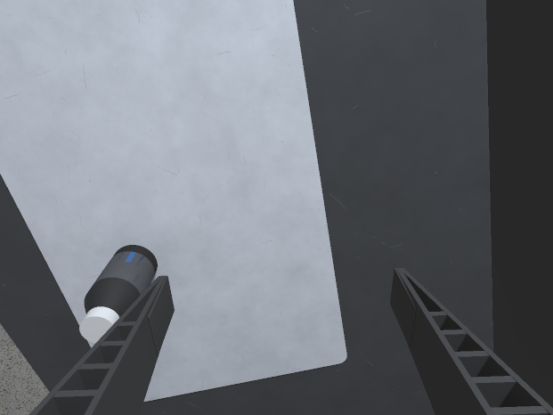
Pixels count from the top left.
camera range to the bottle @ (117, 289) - 0.335 m
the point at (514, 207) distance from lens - 0.532 m
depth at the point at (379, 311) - 0.465 m
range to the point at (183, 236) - 0.405 m
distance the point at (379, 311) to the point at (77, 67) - 0.433 m
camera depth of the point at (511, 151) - 0.504 m
